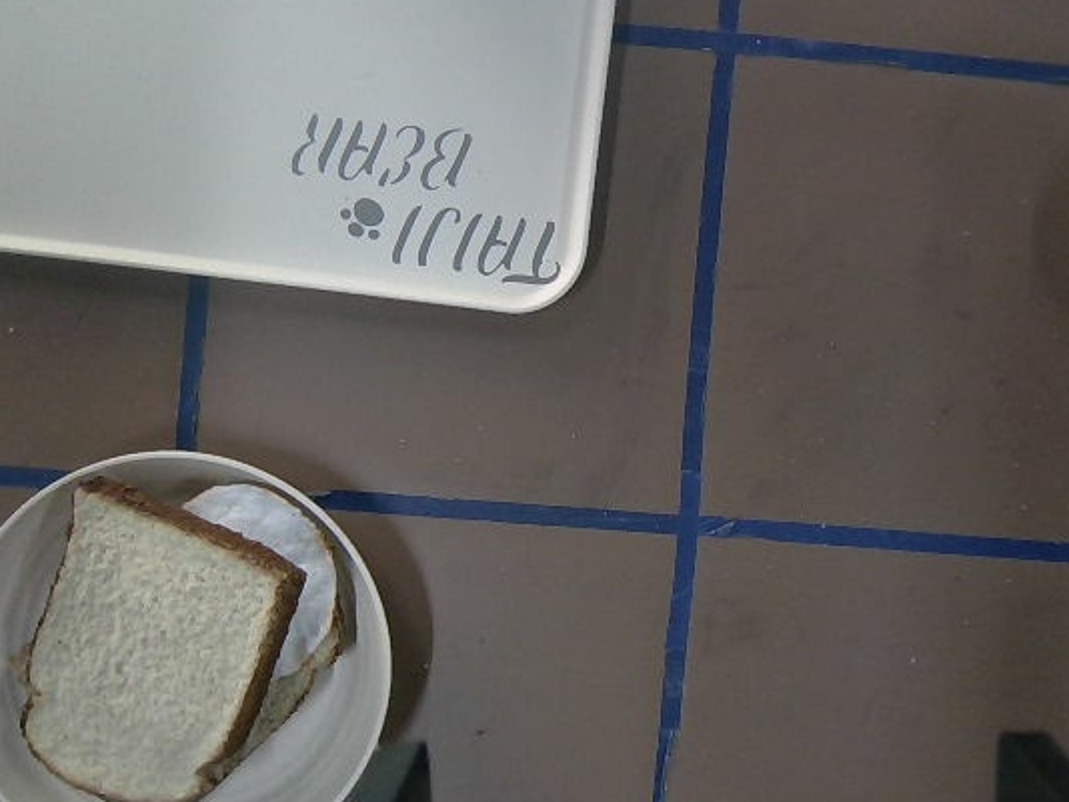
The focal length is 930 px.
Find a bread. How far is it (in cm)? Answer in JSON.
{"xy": [169, 611], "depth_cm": 40.8}
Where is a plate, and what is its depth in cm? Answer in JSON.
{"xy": [307, 767], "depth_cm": 44.5}
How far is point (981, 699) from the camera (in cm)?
46.6
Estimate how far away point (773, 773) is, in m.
0.463
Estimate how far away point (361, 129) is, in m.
0.448
